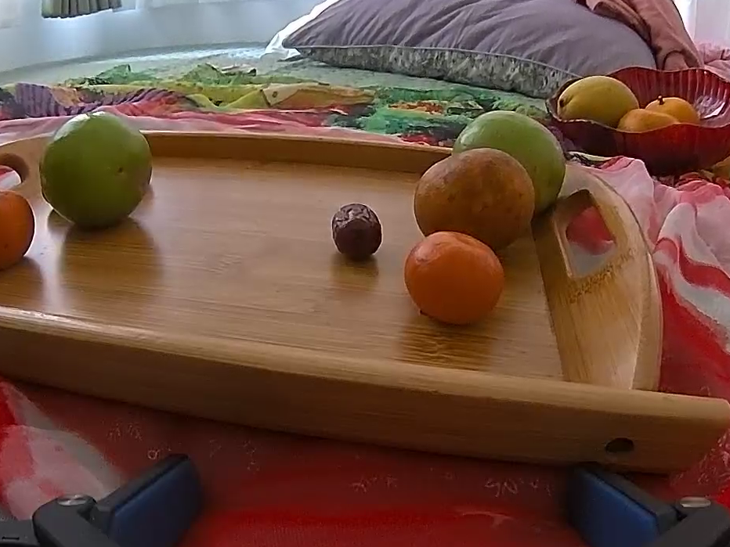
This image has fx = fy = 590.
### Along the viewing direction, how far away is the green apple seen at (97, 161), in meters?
Roughly 0.240 meters.

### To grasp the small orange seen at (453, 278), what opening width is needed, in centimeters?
About 3.5 centimeters across.

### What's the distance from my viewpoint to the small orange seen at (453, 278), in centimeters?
Estimated at 19.4 centimeters.

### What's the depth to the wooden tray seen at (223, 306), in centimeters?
I'd estimate 21.0 centimeters.

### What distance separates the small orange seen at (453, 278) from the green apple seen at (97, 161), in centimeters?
Estimated: 17.3 centimeters.

